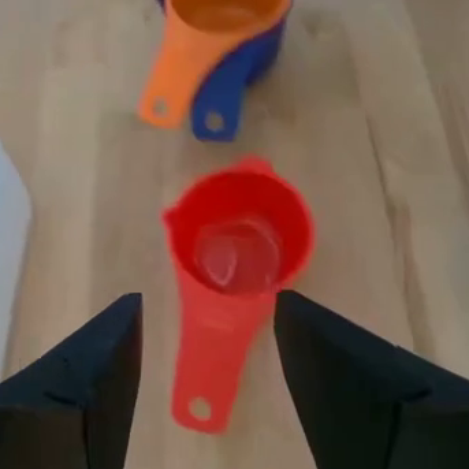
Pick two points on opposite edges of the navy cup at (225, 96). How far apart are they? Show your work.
Real span ≈ 7.2 cm
Edges: (202, 139), (259, 34)
Span in the image = √((259 − 202)² + (139 − 34)²) = 119 px
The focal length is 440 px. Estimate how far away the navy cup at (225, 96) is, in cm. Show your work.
Depth = focal length × real span / span in the image = 440 × 7.2 / 119 = 26.6 cm
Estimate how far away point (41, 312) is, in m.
0.27
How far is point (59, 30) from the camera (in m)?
0.36
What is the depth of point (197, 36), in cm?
25.8
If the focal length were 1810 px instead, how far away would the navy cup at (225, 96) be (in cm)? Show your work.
Depth = focal length × real span / span in the image = 1810 × 7.2 / 119 = 109.5 cm
